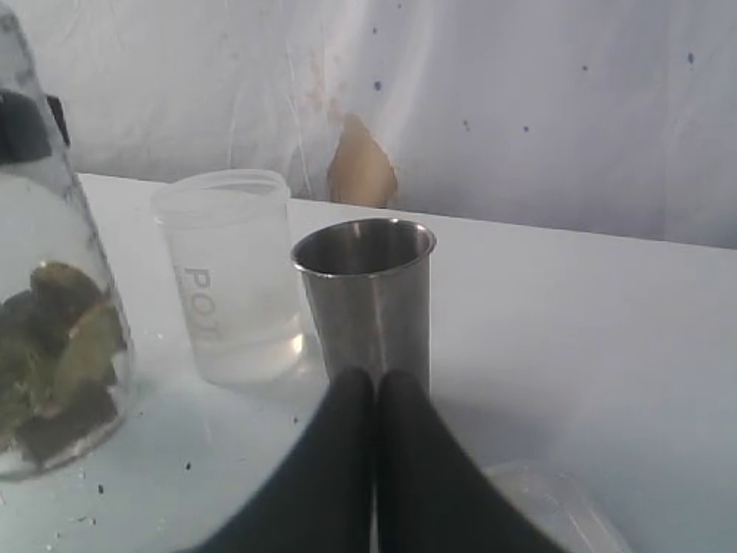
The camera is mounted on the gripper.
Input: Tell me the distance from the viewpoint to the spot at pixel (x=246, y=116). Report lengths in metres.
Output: 1.013m
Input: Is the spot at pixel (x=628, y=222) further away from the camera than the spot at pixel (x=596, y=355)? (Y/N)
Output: Y
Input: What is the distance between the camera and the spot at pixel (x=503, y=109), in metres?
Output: 0.826m
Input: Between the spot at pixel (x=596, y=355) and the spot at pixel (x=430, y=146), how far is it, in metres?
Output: 0.425m
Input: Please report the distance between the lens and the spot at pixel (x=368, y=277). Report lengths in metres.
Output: 0.399m
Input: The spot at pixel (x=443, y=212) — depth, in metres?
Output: 0.917m
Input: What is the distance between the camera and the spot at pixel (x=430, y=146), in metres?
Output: 0.889m
